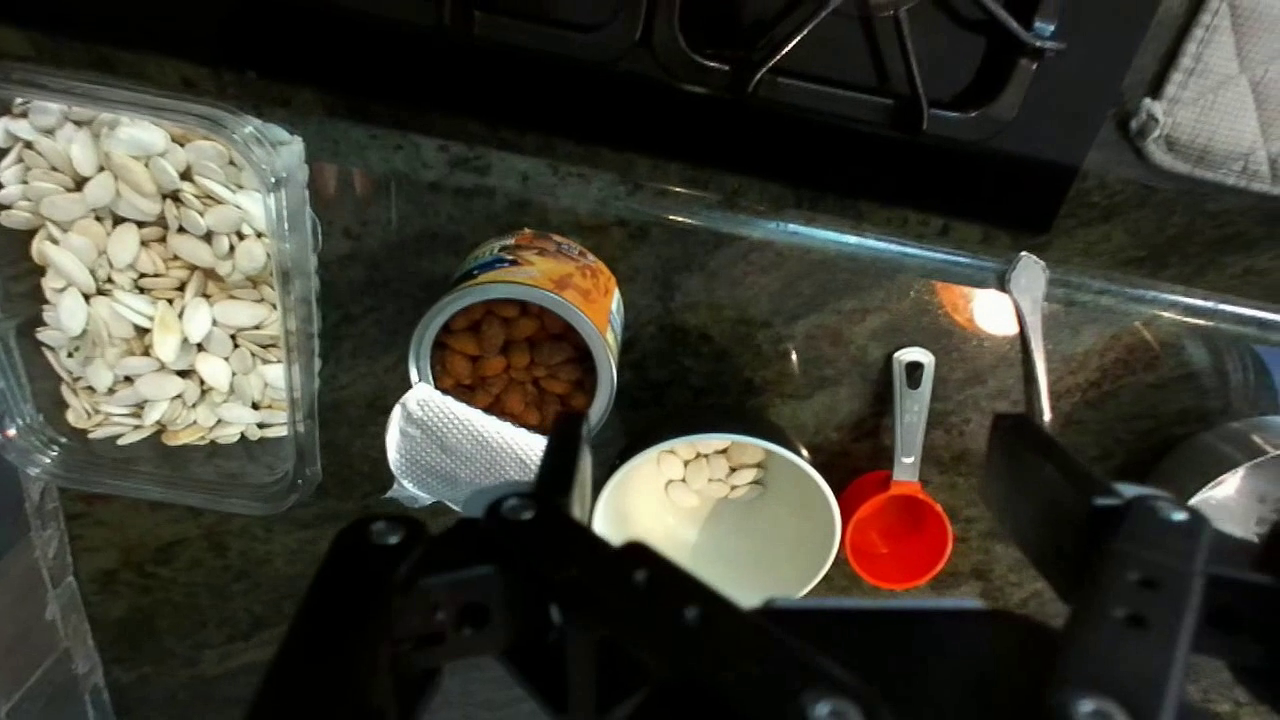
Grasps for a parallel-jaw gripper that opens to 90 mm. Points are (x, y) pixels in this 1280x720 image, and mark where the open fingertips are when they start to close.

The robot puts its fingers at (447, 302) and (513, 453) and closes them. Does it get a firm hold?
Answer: No

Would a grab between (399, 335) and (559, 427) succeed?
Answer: Yes

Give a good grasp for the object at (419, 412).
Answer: [[413, 294], [547, 438]]

